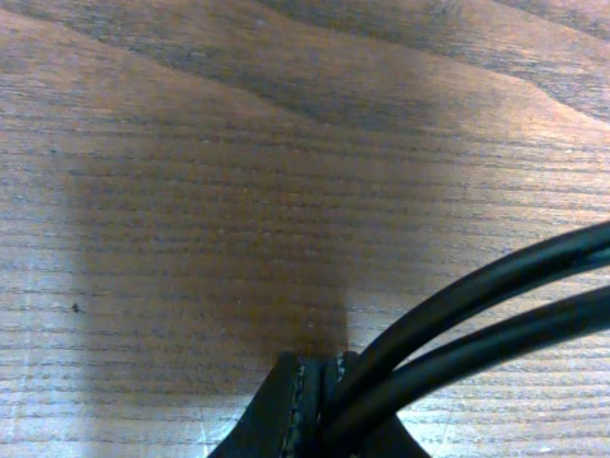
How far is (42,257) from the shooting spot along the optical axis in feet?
0.291

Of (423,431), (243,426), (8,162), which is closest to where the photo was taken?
(243,426)

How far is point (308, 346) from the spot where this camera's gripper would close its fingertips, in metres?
0.007

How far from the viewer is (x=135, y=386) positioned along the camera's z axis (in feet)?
0.311

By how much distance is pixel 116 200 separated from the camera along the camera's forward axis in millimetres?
89

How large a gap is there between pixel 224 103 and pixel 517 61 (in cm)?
6.9

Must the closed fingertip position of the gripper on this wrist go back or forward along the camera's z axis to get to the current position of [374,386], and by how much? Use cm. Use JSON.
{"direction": "back", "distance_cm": 2.4}

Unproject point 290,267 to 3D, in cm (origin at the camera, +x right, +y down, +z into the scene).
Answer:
(-0.3, 0.9, 9.5)

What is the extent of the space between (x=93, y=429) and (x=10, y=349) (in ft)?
0.083

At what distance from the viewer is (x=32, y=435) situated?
9.3 cm

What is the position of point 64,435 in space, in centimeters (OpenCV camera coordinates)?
(-5.4, 4.7, 9.4)

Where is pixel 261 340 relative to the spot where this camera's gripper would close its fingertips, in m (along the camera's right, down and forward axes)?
(-0.013, -0.008, 0.002)

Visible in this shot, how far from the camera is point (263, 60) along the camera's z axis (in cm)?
8.9

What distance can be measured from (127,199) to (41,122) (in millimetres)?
22

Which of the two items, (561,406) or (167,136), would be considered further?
(561,406)

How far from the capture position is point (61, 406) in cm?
9.3

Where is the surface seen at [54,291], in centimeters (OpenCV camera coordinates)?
(-5.4, 1.3, 9.0)

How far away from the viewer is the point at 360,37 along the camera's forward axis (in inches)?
3.56

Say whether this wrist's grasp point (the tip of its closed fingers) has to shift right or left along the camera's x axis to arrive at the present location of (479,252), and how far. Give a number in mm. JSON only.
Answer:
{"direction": "right", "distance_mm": 41}

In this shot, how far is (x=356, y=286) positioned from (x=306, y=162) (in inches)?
1.24

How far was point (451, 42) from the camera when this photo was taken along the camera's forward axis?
93 millimetres

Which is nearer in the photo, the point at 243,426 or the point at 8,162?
the point at 243,426

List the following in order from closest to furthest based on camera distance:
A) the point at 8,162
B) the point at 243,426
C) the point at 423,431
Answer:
1. the point at 243,426
2. the point at 8,162
3. the point at 423,431

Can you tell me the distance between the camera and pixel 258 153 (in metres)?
0.091

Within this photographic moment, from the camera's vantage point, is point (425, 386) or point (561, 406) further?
point (561, 406)

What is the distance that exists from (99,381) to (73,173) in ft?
0.151

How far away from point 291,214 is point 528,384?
0.258ft
